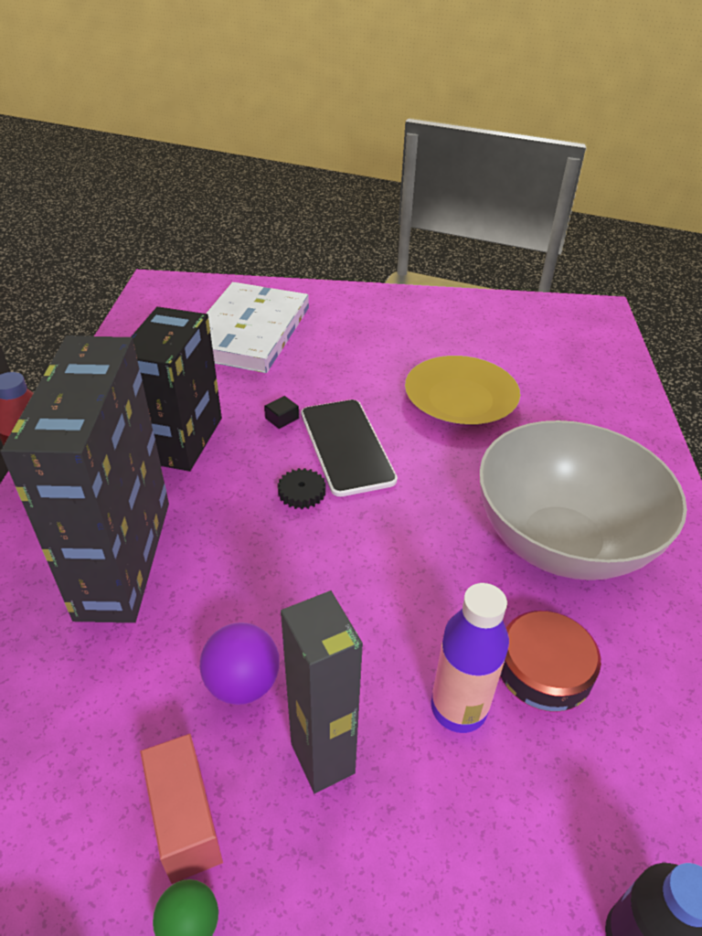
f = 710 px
nearer the camera? the can at pixel (550, 661) or the block at pixel (281, 411)
a. the can
b. the block
=> a. the can
Measure the can at pixel (550, 661) to the block at pixel (281, 411), straight line.
a. 433 mm
b. 788 mm
c. 1434 mm
=> a. 433 mm
What's the depth to the gear at pixel (302, 488)?
a. 782 mm
b. 399 mm
c. 1531 mm
=> a. 782 mm
